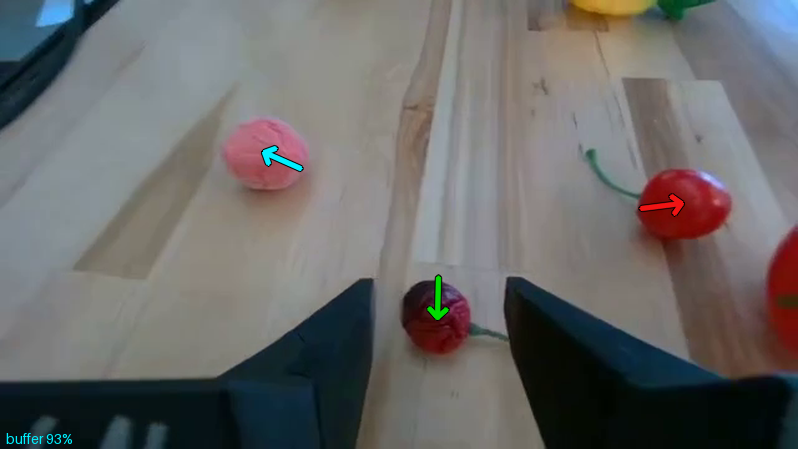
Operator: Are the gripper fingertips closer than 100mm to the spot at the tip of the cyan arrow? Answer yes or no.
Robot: Yes.
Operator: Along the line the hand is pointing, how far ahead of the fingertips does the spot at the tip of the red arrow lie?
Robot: 27mm.
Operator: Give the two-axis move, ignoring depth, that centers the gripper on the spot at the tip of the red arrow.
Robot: Right 78mm / up 17mm.
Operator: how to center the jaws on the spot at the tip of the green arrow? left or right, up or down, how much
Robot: Left 1mm / down 10mm.
